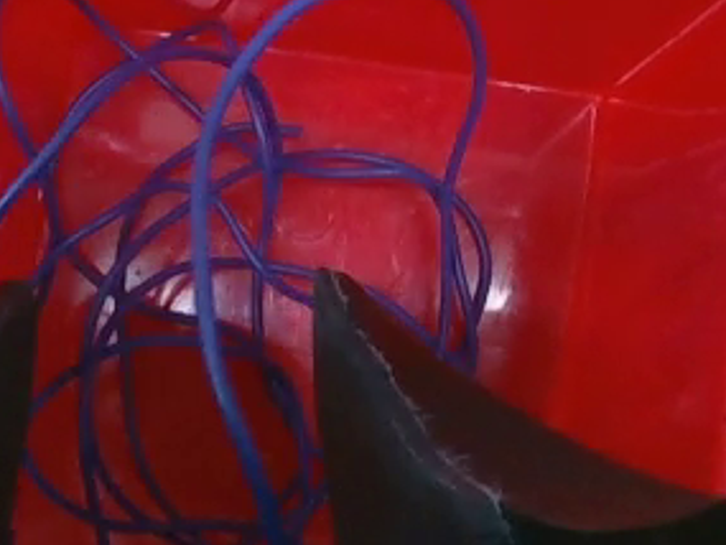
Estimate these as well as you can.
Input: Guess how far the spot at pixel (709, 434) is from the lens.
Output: Approx. 117 mm.
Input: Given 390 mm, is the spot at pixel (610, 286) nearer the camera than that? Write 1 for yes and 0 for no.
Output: 1
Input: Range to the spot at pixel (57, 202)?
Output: Approx. 176 mm.
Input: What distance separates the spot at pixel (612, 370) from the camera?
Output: Approx. 155 mm.
